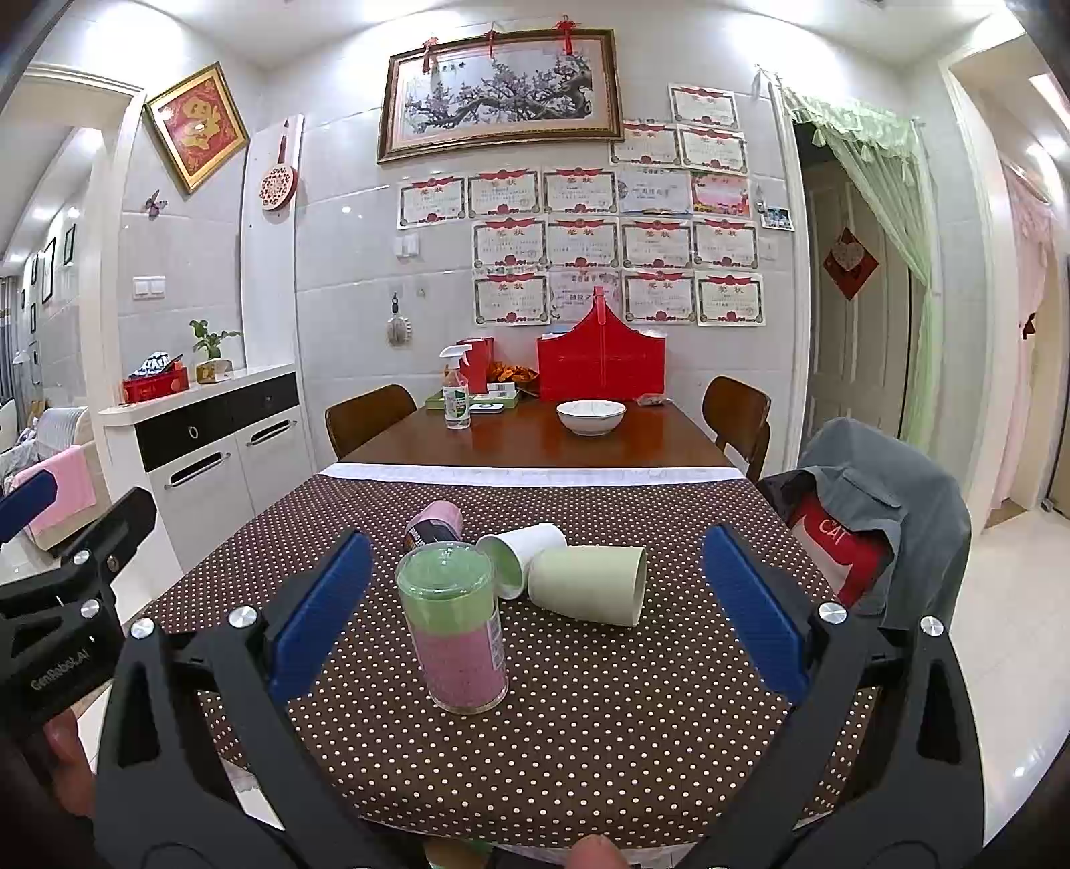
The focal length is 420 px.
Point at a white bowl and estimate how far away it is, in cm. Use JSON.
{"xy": [585, 418], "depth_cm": 95.1}
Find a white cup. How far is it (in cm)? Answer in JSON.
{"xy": [510, 550], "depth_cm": 41.1}
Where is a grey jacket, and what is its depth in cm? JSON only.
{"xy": [871, 480], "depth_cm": 58.3}
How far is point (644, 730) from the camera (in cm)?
24.0
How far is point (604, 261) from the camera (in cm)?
142.8
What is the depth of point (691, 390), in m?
1.510
